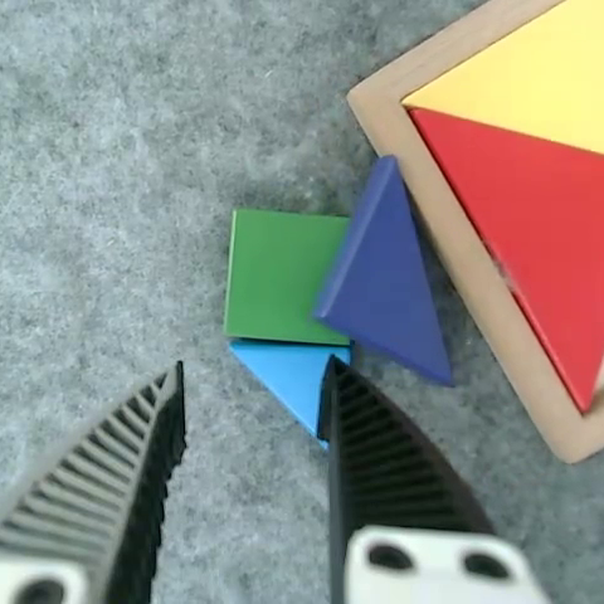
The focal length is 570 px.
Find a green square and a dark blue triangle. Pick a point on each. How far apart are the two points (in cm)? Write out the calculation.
Green square: at (283, 252), depth ≈ 15.3 cm
Dark blue triangle: at (376, 301), depth ≈ 14.6 cm
Gap in the image plane ≈ 2.7 cm
Depth gap = 15.3 − 14.6 = 0.7 cm
Total distance = √(gap in the image plane² + depth gap²) = √(2.7² + 0.7²) = 2.8 cm
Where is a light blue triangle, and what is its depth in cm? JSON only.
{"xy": [290, 370], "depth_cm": 15.5}
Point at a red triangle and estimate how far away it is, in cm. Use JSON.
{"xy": [558, 210], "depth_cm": 14.8}
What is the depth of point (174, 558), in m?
0.170
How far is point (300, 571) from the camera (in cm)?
16.6
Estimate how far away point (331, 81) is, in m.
0.164
